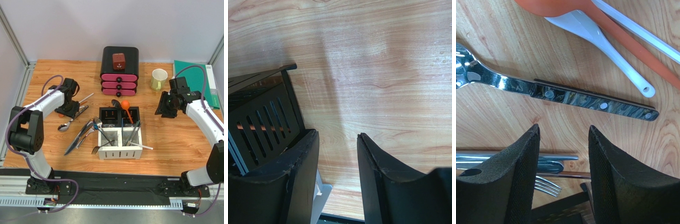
[request] What is the distance that the fingertips are from the white stick at (672, 52)?
[reply] Approximately 9.8 centimeters
[request] Looking down the gripper's axis, how far ahead of the tips is the small white spoon at (599, 47)?
[reply] Approximately 4.3 centimeters
[request] The small white spoon at (599, 47) sideways from the fingers: how far?
[reply] 2.4 centimeters right
